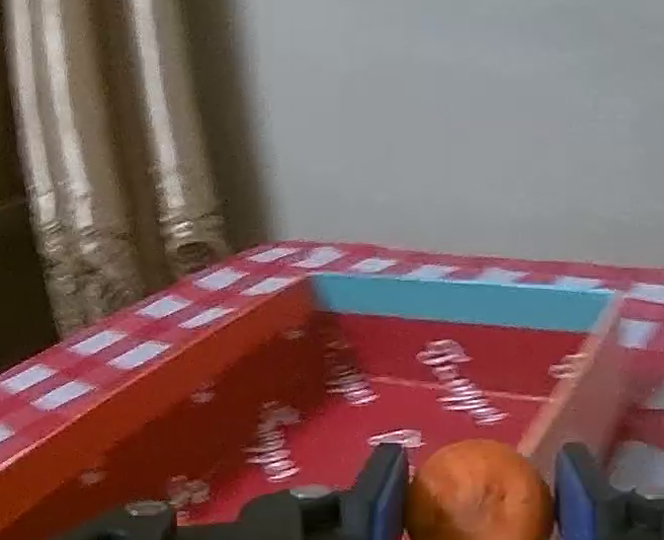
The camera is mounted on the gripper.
* **estimated depth of the orange tangerine near <478, 510>:** 11 cm.
* **est. distance the orange tangerine near <478, 510> to the red cardboard box near <258, 405>:** 25 cm.
* **Euclidean distance point <39, 247> to point <72, 203>:** 8 cm.
* **point <72, 203> to point <170, 365> depth separation:** 40 cm.
